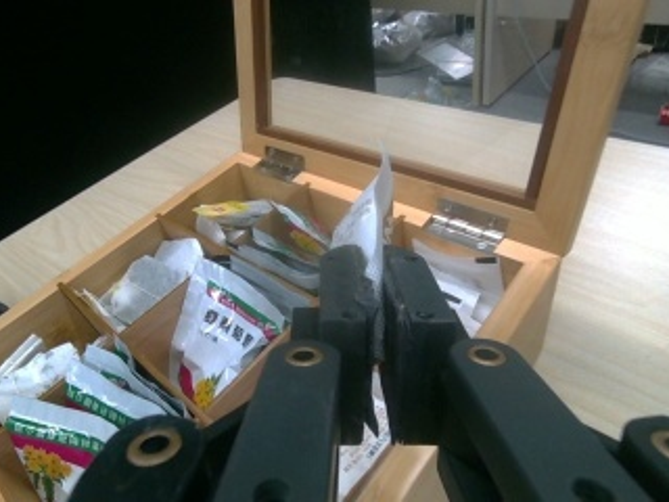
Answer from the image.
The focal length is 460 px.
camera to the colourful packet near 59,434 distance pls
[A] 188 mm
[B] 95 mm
[A]
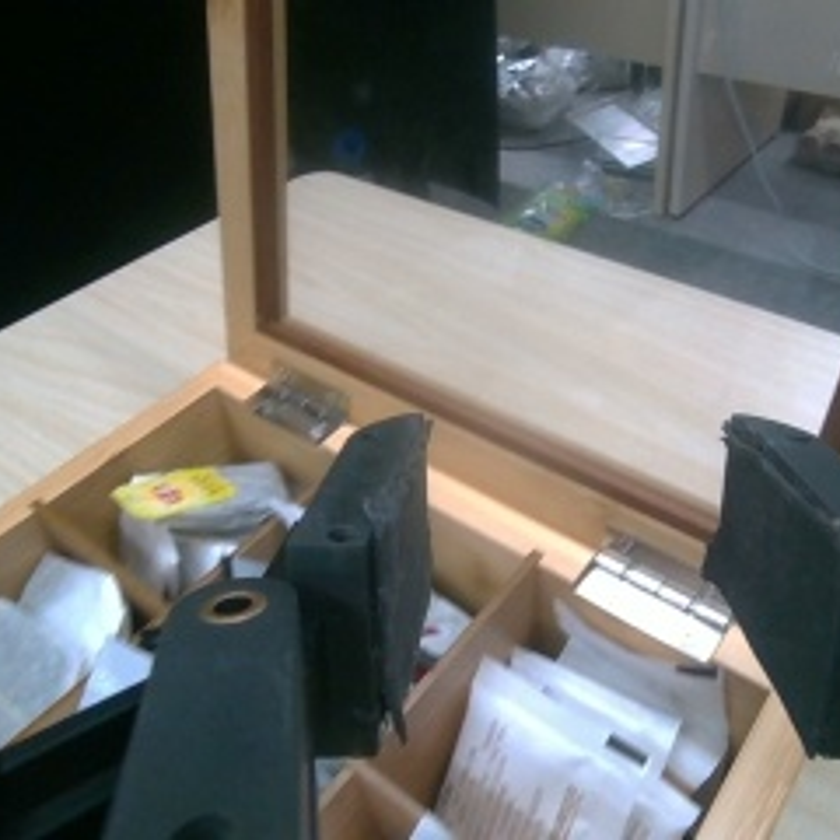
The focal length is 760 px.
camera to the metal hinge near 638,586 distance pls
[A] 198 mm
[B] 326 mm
[A]
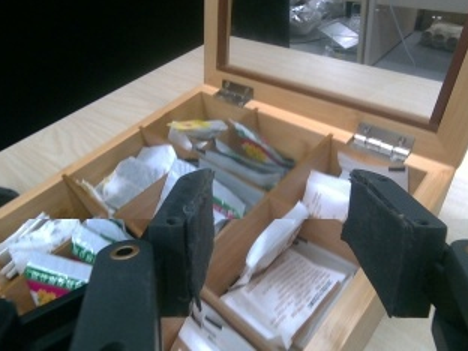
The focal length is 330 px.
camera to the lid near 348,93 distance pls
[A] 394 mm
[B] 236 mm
[B]
